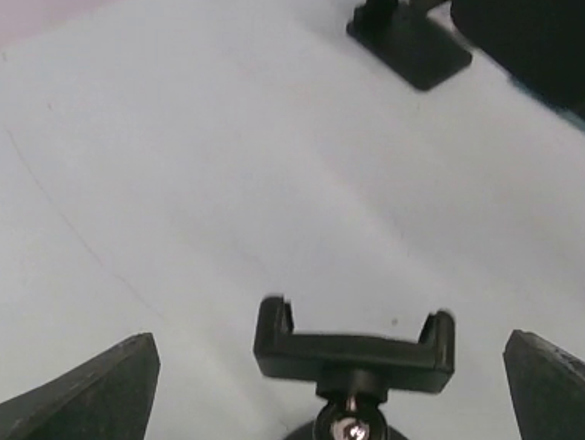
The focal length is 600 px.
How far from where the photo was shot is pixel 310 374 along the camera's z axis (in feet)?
0.724

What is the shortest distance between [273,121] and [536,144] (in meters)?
0.229

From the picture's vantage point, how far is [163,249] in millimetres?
467

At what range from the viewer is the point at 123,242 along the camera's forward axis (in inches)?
18.62

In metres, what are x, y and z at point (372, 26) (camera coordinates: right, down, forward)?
(0.079, -0.187, 0.587)

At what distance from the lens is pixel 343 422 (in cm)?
21.0

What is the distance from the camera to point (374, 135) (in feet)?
1.705

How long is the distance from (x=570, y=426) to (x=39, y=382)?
1.274ft

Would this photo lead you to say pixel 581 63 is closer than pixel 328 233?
Yes

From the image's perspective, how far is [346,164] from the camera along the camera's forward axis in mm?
504

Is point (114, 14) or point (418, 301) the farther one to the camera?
point (114, 14)

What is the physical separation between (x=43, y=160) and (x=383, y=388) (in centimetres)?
41.0

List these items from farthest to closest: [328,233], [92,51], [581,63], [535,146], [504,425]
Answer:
[92,51]
[535,146]
[328,233]
[504,425]
[581,63]

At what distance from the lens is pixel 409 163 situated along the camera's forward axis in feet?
1.640

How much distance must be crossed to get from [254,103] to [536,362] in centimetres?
45.6

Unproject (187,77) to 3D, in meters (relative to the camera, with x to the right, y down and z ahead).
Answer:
(-0.096, -0.131, 0.573)

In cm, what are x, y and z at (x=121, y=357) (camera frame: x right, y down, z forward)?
(-3.5, 2.8, 12.4)

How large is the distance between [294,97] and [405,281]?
20.8cm

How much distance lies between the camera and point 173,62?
0.586m

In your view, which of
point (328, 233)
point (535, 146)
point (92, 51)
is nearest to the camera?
point (328, 233)

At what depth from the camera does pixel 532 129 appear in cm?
51.4

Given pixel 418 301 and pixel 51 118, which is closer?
pixel 418 301

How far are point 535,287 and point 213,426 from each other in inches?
9.82
